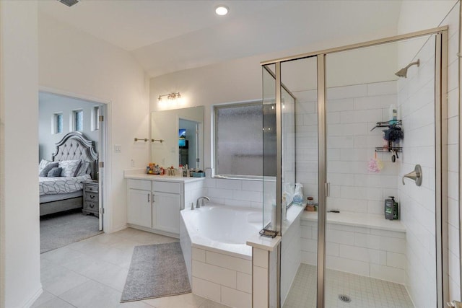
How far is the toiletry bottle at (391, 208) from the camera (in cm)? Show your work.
Edges: (391, 196), (391, 220)
Actual size ≈ 23.9 cm
Apparent size = 220 - 196 = 24 px
Focal length ≈ 220 px
Distance from the camera = focal length × actual size / apparent size = 220 × 23.9 / 24 = 219.1 cm
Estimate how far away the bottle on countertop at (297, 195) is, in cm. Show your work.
Edges: (299, 183), (297, 205)
Actual size ≈ 22.7 cm
Apparent size = √((299 - 297)² + (205 - 183)²) = 22 px
Distance from the camera = focal length × actual size / apparent size = 220 × 22.7 / 22 = 227.0 cm
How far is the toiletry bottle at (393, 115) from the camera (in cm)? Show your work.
Edges: (393, 104), (392, 124)
Actual size ≈ 20.1 cm
Apparent size = √((393 - 392)² + (124 - 104)²) = 20 px
Distance from the camera = focal length × actual size / apparent size = 220 × 20.1 / 20 = 221.1 cm
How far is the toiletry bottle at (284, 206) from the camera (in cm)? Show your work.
Edges: (284, 192), (284, 220)
Actual size ≈ 24.1 cm
Apparent size = 220 - 192 = 28 px
Distance from the camera = focal length × actual size / apparent size = 220 × 24.1 / 28 = 189.4 cm
